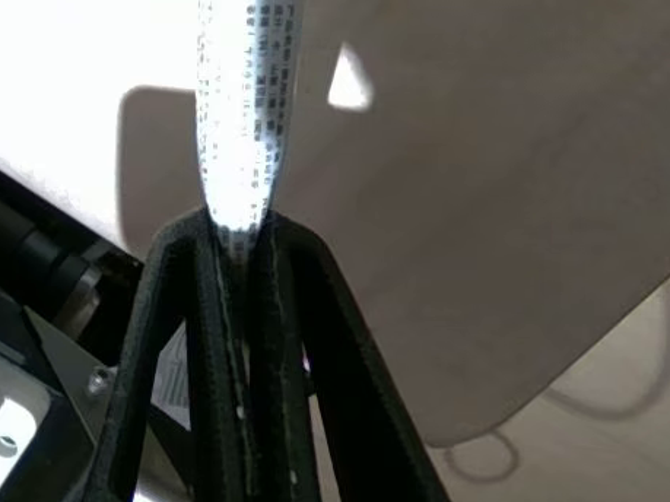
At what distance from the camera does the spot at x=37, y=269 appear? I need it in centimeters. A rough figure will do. I'd estimate 48 cm.
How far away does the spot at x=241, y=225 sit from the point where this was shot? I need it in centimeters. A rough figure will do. 12 cm or so.
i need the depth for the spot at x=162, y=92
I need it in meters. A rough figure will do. 0.16 m from the camera.
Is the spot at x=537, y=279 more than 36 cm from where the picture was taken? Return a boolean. False
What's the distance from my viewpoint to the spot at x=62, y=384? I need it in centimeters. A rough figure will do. Depth: 40 cm.
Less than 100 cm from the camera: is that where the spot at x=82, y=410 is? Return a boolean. True
